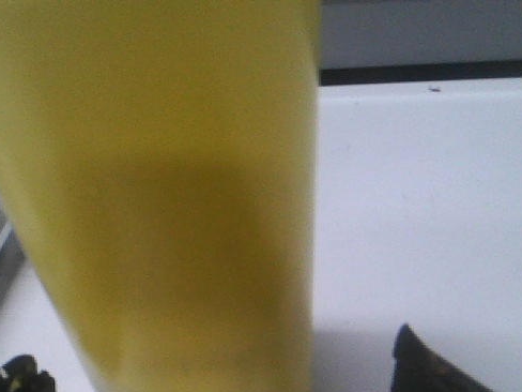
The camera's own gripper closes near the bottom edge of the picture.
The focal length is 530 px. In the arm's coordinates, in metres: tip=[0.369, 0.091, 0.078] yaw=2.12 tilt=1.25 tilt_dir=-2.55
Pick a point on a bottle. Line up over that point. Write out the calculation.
Bottle: pixel (158, 246)
Spot straight below the gripper: (222, 389)
Gap right in the image: about -0.006 m
Gap up in the image: about -0.004 m
Image right, in the arm's axes = (cos(yaw), sin(yaw)) = (cos(2.12), sin(2.12)) = (-0.522, 0.853)
Image up, in the arm's axes = (-sin(yaw), cos(yaw)) = (-0.853, -0.522)
Move = gap right * image right + gap up * image up = -0.006 * (-0.522, 0.853) + (-0.004) * (-0.853, -0.522) = (0.007, -0.003) m
Goal = tip + move = (0.369, 0.091) + (0.007, -0.003) = (0.376, 0.088) m
Distance to move = sqrt(0.007^2 + (-0.003)^2) = 0.008 m
Already lined up (within 0.02 m)? 0.008 < 0.02, so yes
